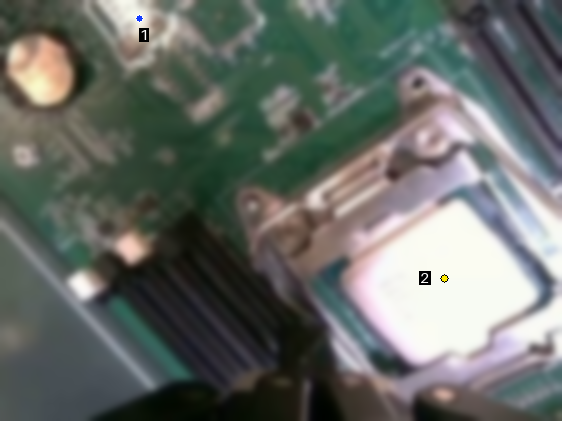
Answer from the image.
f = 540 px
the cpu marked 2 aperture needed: 43 mm
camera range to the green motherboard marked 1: 147 mm
